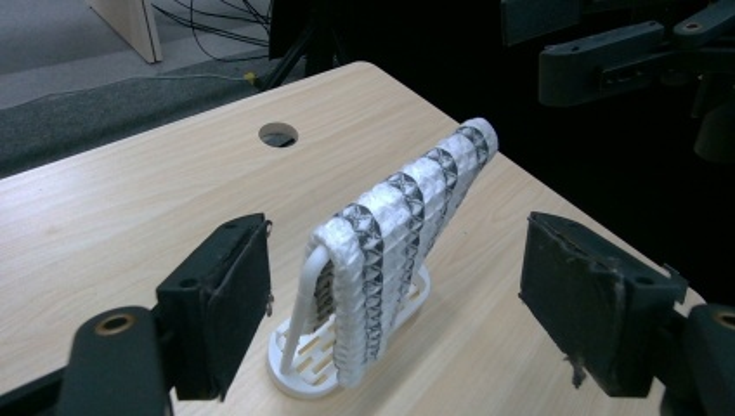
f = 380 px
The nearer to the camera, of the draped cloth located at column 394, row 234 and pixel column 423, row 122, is the draped cloth located at column 394, row 234.
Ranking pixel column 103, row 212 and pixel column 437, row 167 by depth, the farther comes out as pixel column 103, row 212.
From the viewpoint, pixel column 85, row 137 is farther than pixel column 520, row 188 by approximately 0.678 meters.
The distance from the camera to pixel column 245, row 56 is 1.665 meters.
